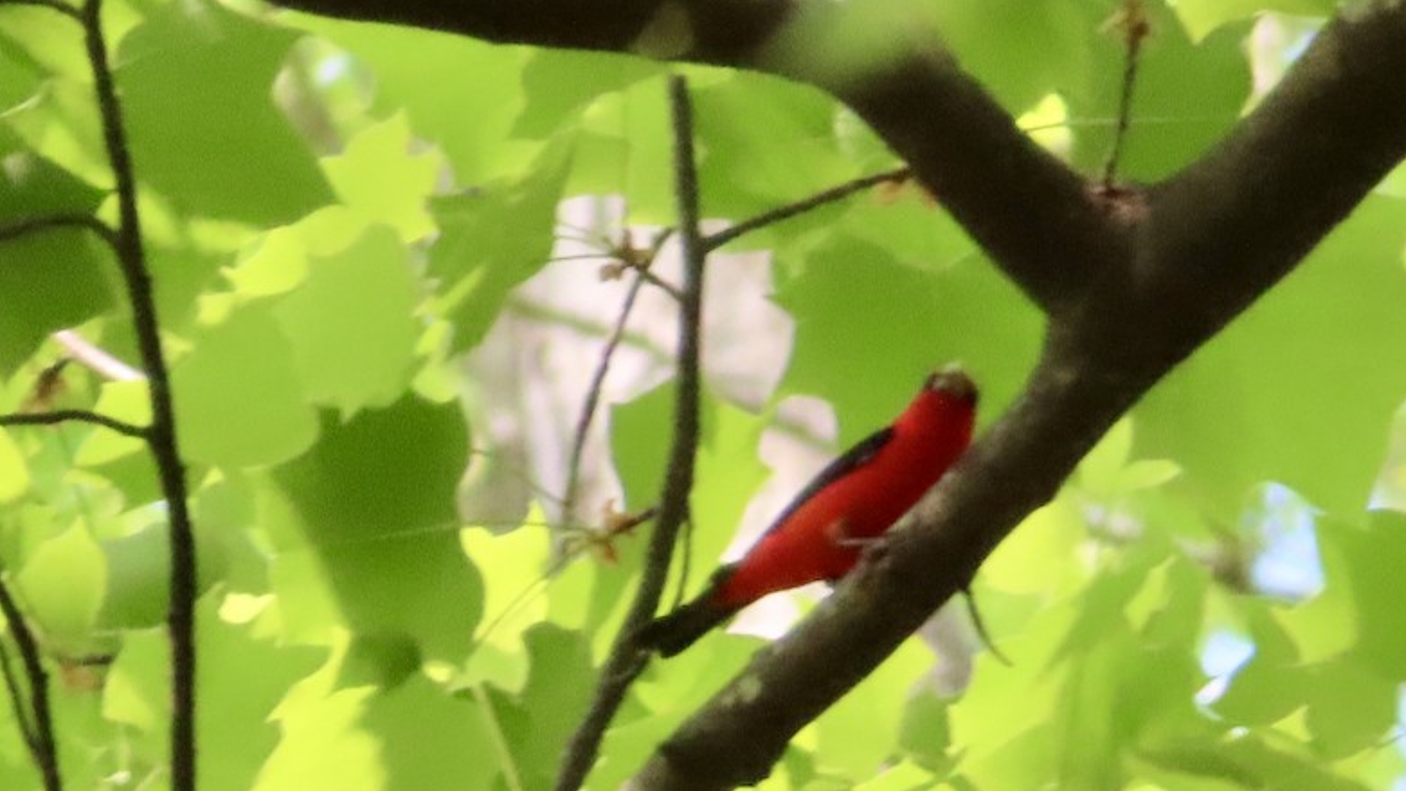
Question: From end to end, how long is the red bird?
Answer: roughly 16.4 cm

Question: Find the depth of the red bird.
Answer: roughly 122.0 cm

